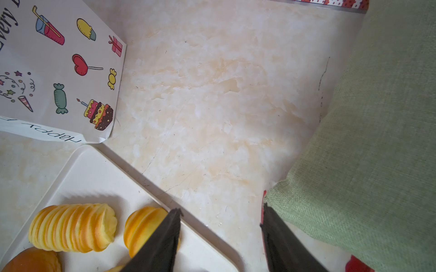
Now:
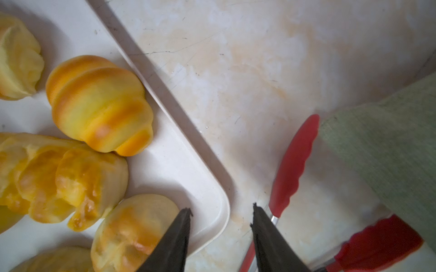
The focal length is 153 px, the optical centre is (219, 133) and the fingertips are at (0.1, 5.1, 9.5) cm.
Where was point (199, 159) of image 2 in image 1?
[211, 247]
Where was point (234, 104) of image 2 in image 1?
[221, 200]
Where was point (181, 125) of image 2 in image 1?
[195, 226]
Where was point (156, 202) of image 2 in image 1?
out of view
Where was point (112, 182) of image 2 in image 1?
out of view
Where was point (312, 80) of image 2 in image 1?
[259, 166]
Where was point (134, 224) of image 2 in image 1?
out of view
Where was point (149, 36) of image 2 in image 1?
[165, 181]
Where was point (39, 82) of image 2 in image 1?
[115, 232]
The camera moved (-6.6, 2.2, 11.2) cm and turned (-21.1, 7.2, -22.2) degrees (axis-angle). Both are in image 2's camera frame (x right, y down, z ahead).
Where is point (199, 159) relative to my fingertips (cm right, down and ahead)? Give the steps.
Same point in image 1: (211, 247)
Lens distortion: small, but non-square pixels can throw off triangulation
Estimated depth ≈ 15.7 cm
Right of the camera ≈ -2.1 cm
Down from the camera ≈ 2.5 cm
From the fingertips = (right, down, depth) − fingertips = (-2.1, 2.5, 15.7) − (0.1, 5.1, 9.5) = (-2.2, -2.6, 6.2) cm
If I closed now, would that point be between the fingertips? no
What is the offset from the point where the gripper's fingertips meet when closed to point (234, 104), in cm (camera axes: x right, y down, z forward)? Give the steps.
Same point in image 1: (221, 200)
Lens distortion: small
Corrected for the turn = (221, 200) rotated by (21.1, -7.2, 22.2) degrees = (189, 134)
Parallax in x = 189 − 234 = -45 px
Pixels from centre = 189 − 219 = -30 px
Depth = (focal length × move right − pixels from centre × move ahead) ÷ parallax = (153 × (-6.6) − (-30) × 11.2) ÷ (-45) = (-1009.8 − (-336)) ÷ (-45) = -673.8 ÷ (-45) = 15.0 cm
Right of the camera = (x − centre x) × depth ÷ focal length = (234 − 219) × 15.0 ÷ 153 = 1.5 cm
Down from the camera = (y − centre y) × depth ÷ focal length = (104 − 133) × 15.0 ÷ 153 = -2.8 cm
From the fingertips = (right, down, depth) − fingertips = (1.5, -2.8, 15.0) − (0.1, 5.1, 9.5) = (1.4, -7.9, 5.5) cm
If I closed now, would that point be between the fingertips? no
